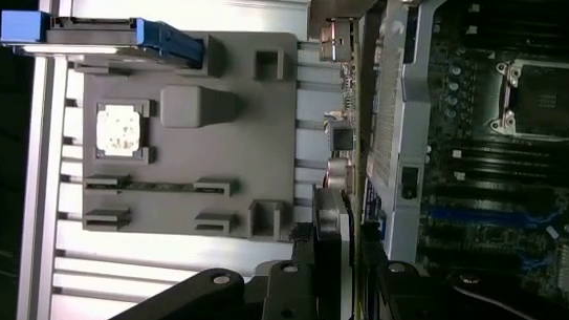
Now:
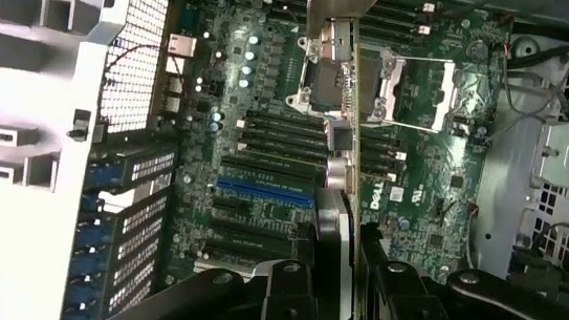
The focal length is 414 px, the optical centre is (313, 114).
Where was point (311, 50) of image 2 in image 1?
[512, 75]
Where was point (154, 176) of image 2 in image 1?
hidden
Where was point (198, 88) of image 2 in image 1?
hidden
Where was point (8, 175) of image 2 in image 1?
[223, 228]
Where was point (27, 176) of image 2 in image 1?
[251, 227]
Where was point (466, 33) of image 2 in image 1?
out of view
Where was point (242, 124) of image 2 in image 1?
[459, 154]
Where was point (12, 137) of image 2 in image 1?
[223, 190]
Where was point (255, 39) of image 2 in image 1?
[458, 69]
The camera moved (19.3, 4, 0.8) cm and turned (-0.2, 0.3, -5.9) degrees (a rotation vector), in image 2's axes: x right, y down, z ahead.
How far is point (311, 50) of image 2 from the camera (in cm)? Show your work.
Match in image 1: (512, 75)
Lens distortion: small
With the camera's turn undone = (512, 75) rotated by (0.2, -0.3, 5.9) degrees = (512, 94)
Disparity in x = 512 - 311 = 201 px
Pixels from centre = 512 - 313 = 199 px
Depth = (focal length * move right - pixels from centre * move ahead) / disparity = (414 * 19.3 - 199 * 0.8) / 201 = (7990.2 - 159.2) / 201 = 7831 / 201 = 39.0 cm
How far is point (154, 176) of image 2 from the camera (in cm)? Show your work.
Match in image 1: hidden, so can't triangulate
Depth ~ 34.6 cm
